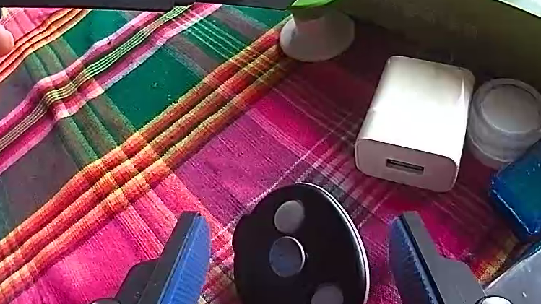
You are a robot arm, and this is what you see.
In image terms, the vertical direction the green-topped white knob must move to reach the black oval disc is down.
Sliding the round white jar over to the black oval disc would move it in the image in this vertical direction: down.
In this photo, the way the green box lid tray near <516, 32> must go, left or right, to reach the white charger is left.
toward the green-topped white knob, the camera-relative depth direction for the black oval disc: farther
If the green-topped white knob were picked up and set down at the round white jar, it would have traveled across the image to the right.
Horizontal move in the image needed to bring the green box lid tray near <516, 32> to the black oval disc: left.
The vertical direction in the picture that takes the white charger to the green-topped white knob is up.
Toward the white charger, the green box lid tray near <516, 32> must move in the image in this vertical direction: down.
